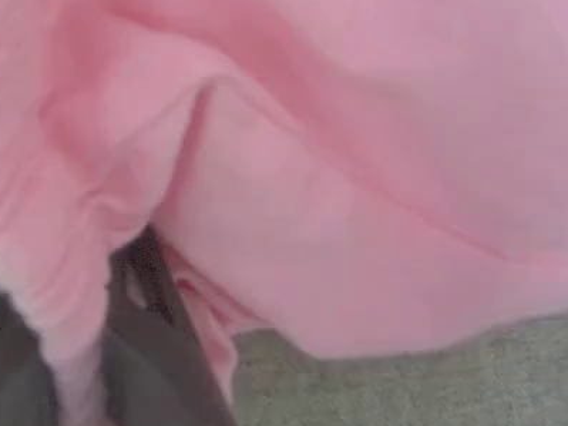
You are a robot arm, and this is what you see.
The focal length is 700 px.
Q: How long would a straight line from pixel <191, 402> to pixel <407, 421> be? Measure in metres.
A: 0.069 metres
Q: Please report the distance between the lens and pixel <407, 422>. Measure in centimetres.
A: 13.2 centimetres
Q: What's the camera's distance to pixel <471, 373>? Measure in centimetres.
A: 13.9 centimetres
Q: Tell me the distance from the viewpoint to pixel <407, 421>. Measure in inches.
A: 5.2 inches
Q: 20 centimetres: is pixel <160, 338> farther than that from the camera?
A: No
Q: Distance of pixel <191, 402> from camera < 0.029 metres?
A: No
